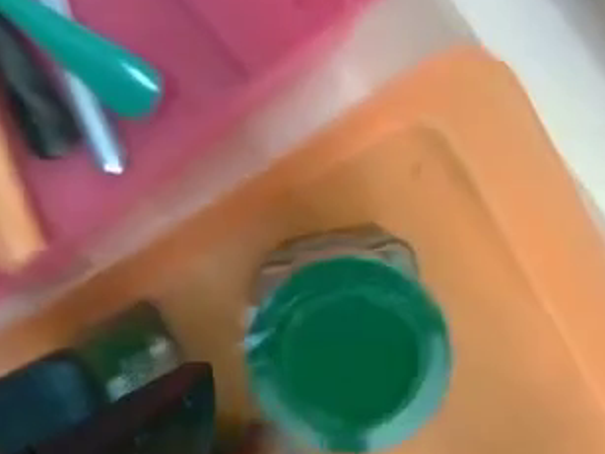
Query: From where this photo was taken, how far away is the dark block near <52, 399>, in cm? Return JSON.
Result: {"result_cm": 15.9}
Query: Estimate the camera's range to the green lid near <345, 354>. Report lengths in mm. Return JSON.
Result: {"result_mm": 138}
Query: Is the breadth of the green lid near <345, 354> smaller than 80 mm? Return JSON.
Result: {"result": true}
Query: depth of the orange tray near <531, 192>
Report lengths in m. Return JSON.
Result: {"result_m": 0.248}
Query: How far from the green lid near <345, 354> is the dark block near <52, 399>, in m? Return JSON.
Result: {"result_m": 0.079}
